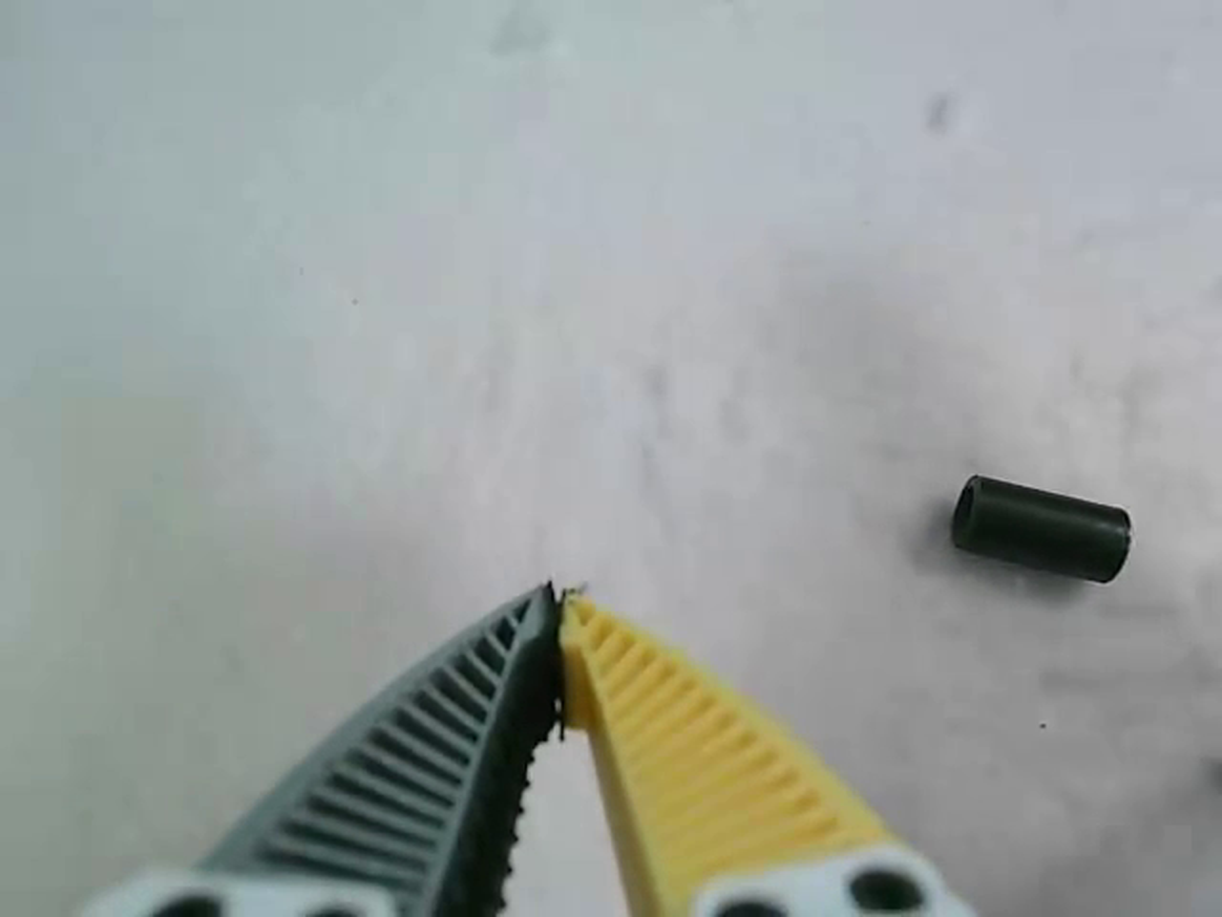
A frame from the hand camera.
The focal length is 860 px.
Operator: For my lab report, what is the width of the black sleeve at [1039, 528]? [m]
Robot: Close to 0.019 m.
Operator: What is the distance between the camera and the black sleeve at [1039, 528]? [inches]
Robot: About 8.0 in from the camera.
